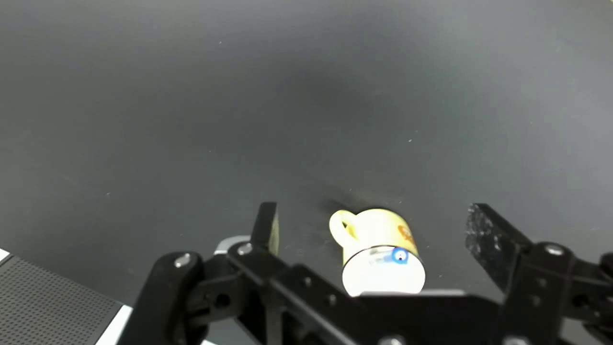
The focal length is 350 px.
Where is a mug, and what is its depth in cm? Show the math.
Position in the image: (376, 227)
Edges: (342, 253), (417, 249)
Size in pixels = √((417 - 342)² + (253 - 249)²) = 75 px
True size ≈ 9.0 cm
Distance = focal length × true size / size in pixels = 350 × 9.0 / 75 = 42.0 cm
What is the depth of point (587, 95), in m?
0.376
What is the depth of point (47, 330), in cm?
84.0
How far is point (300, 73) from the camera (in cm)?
39.1
